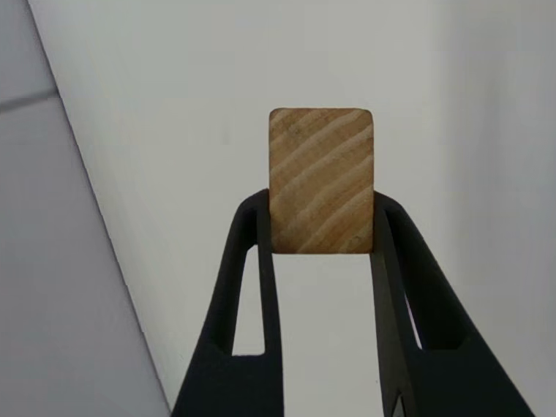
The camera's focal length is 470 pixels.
Input: Looking at the picture, what's the actual width of the plain light-brown wooden oblong block at pixel (319,135)? Give it in cm. Just the number.
Output: 2.5
